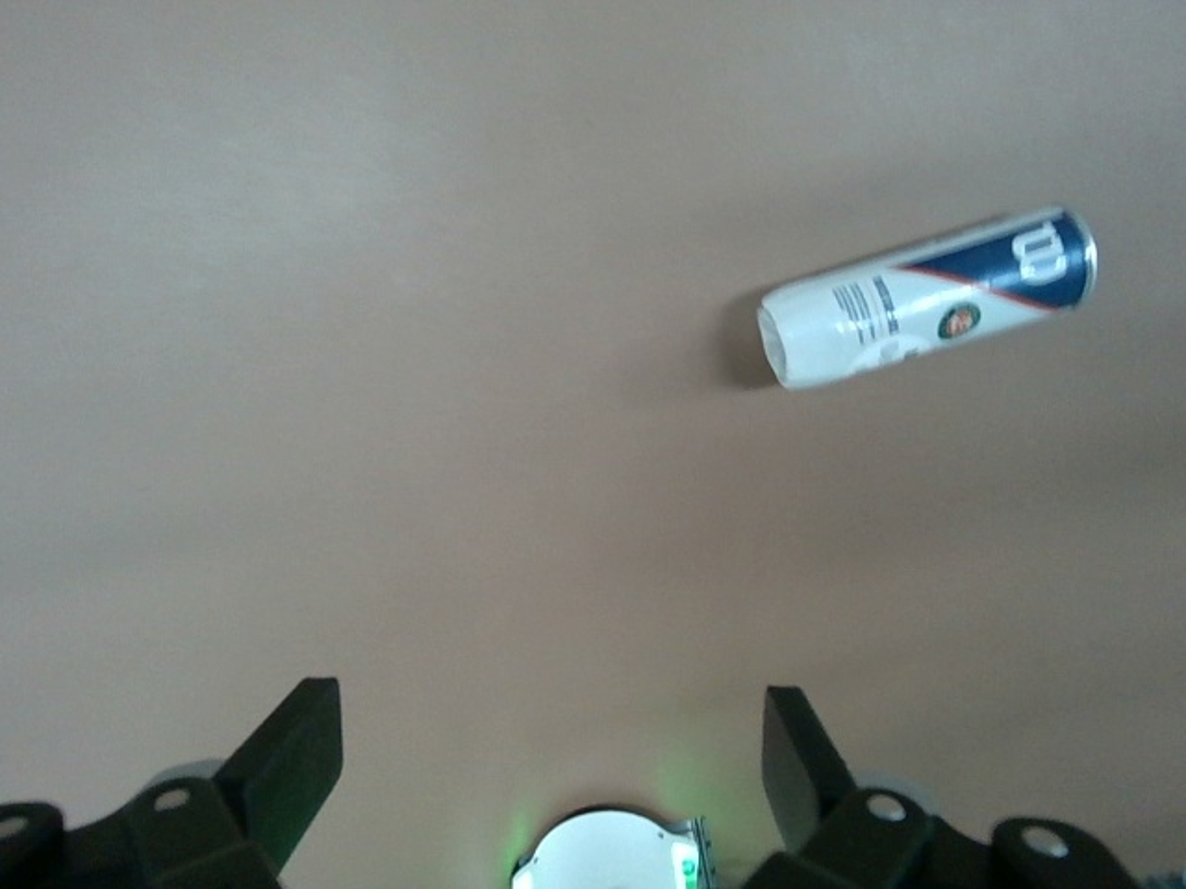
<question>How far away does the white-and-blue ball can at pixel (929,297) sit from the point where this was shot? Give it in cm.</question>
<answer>47.5</answer>
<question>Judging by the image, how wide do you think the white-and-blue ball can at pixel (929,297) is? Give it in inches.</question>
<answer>2.9</answer>
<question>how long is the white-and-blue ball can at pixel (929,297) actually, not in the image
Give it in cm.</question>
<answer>22.2</answer>
